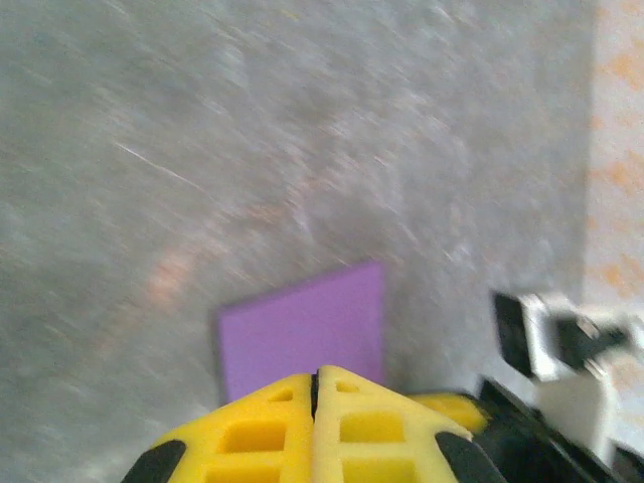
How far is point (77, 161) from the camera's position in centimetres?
10.9

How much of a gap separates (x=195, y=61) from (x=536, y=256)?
0.37 metres

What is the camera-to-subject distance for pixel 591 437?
17.6 cm

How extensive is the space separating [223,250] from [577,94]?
47.7cm

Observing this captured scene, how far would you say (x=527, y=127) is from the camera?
0.35 m

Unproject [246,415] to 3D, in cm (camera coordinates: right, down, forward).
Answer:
(-1.3, 3.1, 7.1)

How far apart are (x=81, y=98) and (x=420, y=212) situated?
17.8cm

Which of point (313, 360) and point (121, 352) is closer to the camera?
point (121, 352)

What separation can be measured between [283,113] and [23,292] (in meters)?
0.11

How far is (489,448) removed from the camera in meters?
0.17

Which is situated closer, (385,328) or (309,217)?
(309,217)

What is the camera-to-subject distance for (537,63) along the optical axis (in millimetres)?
352

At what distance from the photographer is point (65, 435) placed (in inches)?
4.41

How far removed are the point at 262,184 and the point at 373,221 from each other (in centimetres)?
7.2

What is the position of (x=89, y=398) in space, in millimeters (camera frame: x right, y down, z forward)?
(-67, 46, 116)

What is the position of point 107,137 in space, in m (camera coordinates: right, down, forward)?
(-0.061, -0.030, 0.114)

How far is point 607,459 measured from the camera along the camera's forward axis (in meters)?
0.17

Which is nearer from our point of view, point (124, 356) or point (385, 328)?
point (124, 356)

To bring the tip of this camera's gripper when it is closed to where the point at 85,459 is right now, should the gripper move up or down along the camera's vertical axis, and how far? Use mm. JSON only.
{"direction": "down", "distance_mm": 29}

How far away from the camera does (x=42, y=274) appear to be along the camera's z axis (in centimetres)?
10.5

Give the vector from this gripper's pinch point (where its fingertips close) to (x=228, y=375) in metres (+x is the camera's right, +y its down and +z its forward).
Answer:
(-0.034, 0.016, 0.055)

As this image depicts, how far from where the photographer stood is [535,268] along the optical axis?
38.7 cm

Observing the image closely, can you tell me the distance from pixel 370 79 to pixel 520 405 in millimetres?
189

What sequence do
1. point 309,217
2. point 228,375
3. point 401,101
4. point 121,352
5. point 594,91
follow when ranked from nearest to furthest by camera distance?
point 121,352 < point 228,375 < point 309,217 < point 401,101 < point 594,91

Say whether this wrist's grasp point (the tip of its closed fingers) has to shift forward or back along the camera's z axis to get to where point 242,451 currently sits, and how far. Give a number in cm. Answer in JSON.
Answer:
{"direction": "back", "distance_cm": 3.3}

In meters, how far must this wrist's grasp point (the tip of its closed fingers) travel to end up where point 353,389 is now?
0.02

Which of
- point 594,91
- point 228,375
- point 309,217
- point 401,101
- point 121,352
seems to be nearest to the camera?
point 121,352
